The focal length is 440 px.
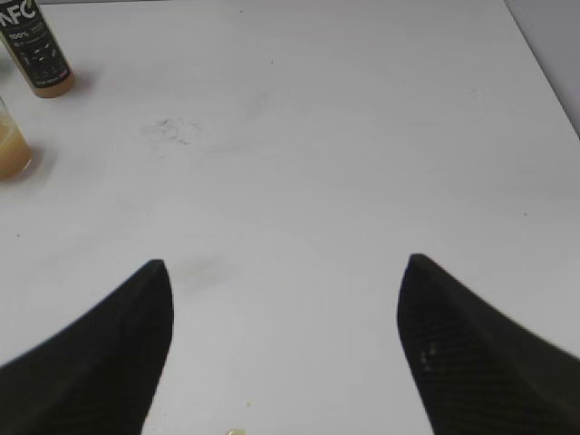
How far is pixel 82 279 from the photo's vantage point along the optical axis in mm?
368

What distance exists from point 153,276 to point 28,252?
34.3cm

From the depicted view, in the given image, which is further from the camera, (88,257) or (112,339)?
(88,257)

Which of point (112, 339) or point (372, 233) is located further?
point (372, 233)

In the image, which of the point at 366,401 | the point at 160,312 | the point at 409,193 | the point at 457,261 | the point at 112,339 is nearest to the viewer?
the point at 112,339

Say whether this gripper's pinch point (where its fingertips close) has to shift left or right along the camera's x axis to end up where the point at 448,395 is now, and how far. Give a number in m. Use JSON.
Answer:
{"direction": "right", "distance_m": 0.034}

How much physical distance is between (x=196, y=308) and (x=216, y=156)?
16.6cm

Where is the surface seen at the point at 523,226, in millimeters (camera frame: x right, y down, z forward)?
(202, 22, 392)

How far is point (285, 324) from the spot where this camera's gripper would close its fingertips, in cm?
23.0

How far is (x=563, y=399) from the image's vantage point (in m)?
0.062

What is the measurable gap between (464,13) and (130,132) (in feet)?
1.506

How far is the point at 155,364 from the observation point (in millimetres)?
106

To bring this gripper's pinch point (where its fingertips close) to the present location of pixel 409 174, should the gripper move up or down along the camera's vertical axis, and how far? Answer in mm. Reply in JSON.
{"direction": "up", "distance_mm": 51}

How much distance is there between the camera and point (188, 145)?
463 millimetres

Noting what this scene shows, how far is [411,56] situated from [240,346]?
40.3cm

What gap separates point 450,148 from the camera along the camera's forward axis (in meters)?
0.453

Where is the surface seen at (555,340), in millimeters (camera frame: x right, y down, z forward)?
(194, 103, 330)

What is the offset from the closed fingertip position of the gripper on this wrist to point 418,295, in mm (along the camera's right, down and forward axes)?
(32, -2, -12)

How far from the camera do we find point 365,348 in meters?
0.328

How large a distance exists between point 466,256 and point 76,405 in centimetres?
35.8

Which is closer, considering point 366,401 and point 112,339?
point 112,339

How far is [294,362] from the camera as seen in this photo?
0.323 m

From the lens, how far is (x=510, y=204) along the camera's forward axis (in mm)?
407

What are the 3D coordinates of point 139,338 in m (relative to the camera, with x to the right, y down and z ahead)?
(-0.032, 0.029, 0.094)

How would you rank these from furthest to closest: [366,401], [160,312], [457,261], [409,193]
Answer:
1. [409,193]
2. [457,261]
3. [366,401]
4. [160,312]

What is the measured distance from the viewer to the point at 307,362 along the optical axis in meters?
0.322

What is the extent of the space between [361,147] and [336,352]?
0.215 meters
